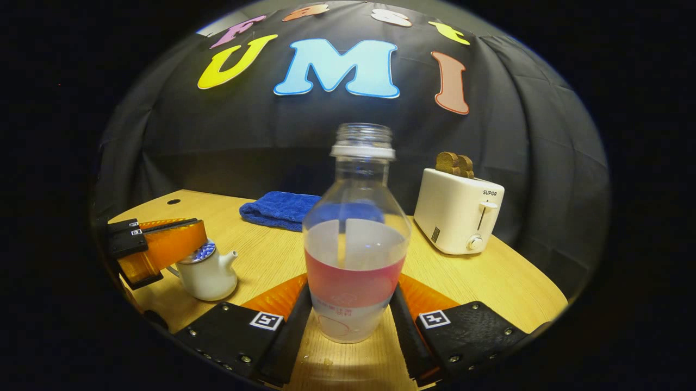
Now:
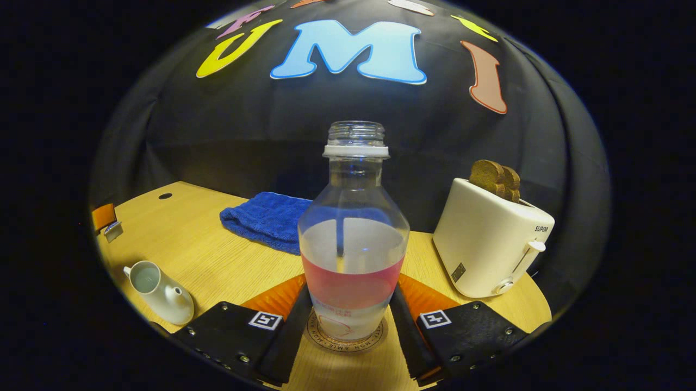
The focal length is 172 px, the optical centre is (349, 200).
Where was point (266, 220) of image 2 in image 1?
[283, 209]
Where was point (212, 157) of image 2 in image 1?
[219, 163]
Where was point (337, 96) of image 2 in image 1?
[330, 111]
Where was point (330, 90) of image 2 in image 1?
[325, 106]
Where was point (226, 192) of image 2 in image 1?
[233, 196]
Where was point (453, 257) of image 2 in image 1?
[429, 225]
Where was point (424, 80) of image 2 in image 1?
[397, 94]
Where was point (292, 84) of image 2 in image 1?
[293, 100]
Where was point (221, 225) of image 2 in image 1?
[240, 218]
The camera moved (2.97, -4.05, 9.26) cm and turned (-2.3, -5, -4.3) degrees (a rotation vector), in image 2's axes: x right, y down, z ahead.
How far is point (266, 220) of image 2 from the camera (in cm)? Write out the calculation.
Match in image 1: (283, 209)
Lens distortion: too large to triangulate
Depth ~ 26.9 cm
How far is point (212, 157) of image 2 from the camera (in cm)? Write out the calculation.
Match in image 1: (219, 163)
Lens distortion: too large to triangulate
Depth ~ 37.8 cm
